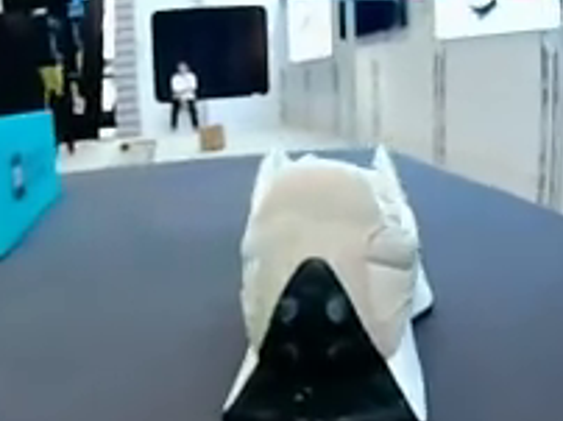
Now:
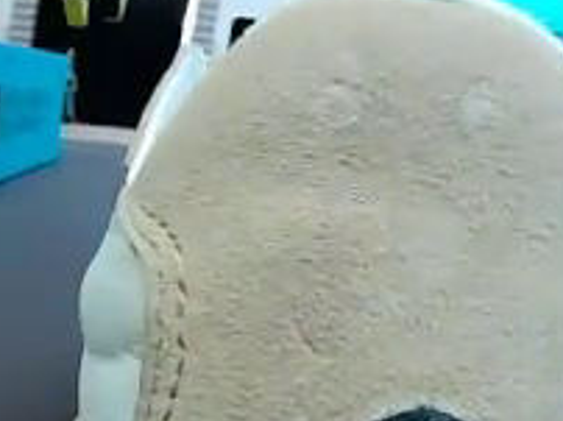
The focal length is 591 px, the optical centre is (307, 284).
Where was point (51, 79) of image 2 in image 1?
[46, 134]
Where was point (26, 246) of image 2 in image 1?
[90, 264]
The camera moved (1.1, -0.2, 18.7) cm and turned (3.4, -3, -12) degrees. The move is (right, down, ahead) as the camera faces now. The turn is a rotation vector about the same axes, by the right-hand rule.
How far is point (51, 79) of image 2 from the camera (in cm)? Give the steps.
Same point in image 1: (46, 134)
Lens distortion: too large to triangulate
Estimated depth ≈ 62.2 cm
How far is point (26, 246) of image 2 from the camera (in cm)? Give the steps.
Same point in image 1: (90, 264)
Lens distortion: too large to triangulate
Estimated depth ≈ 35.0 cm
